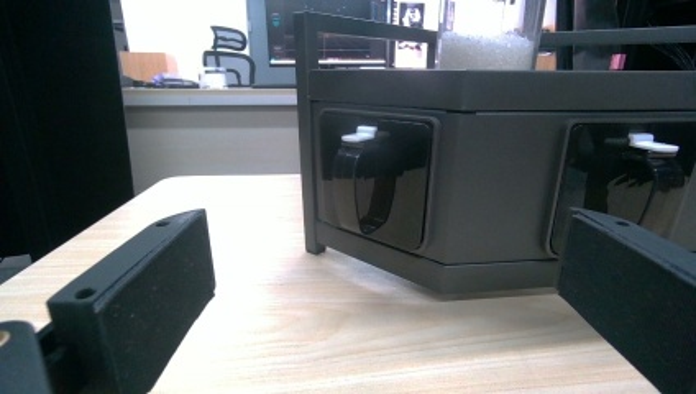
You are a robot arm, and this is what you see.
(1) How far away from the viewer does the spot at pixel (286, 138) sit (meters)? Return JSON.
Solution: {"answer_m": 1.623}
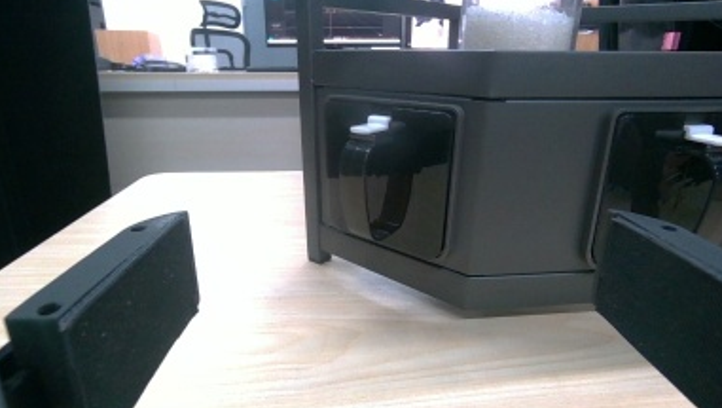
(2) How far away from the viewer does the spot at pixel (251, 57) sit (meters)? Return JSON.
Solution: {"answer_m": 2.579}
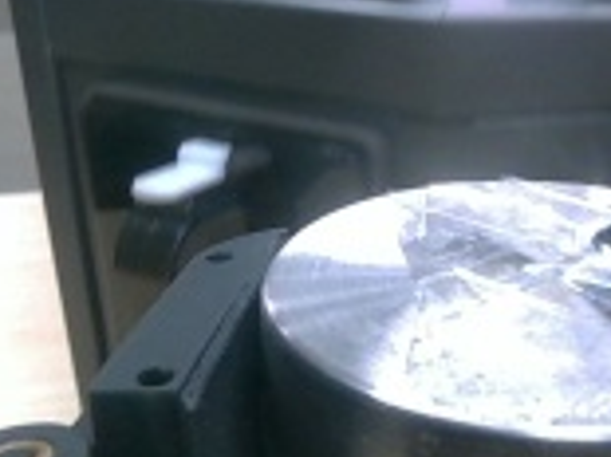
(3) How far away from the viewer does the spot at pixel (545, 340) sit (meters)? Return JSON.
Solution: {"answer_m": 0.072}
